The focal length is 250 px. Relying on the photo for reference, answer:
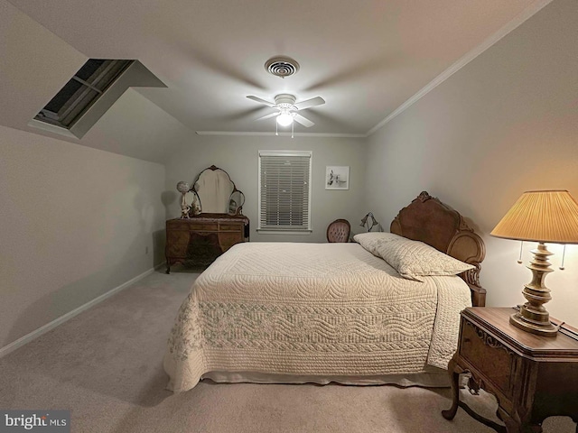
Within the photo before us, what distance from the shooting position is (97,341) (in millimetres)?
2229

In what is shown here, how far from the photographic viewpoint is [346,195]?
4578mm

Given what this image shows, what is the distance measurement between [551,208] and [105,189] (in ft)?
13.2

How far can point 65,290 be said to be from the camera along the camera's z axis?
2.56 metres

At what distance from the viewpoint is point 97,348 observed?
83.7 inches

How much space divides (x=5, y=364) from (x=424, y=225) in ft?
12.0

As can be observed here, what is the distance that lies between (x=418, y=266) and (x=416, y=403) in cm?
88

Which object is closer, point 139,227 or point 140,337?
point 140,337

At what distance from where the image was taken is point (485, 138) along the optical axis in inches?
71.4

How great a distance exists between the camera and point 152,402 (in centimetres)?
158

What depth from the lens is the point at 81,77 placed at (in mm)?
2432

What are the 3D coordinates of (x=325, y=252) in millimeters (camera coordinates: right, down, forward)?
(379, 370, 2574)

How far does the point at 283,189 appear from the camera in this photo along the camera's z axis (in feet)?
15.1

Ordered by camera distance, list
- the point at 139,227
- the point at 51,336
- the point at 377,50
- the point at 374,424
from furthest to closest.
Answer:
1. the point at 139,227
2. the point at 51,336
3. the point at 377,50
4. the point at 374,424

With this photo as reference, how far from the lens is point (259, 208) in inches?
181

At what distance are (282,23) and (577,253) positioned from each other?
212 cm

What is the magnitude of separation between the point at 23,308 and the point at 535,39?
13.9 ft

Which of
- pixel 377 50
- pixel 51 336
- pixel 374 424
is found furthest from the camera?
pixel 51 336

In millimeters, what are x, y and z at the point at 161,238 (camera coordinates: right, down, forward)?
(-2291, 397, 4449)

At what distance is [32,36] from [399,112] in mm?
3434

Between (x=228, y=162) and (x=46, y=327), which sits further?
(x=228, y=162)

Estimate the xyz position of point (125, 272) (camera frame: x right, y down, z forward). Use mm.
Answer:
(-2329, 806, 3545)

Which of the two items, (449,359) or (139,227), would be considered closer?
(449,359)
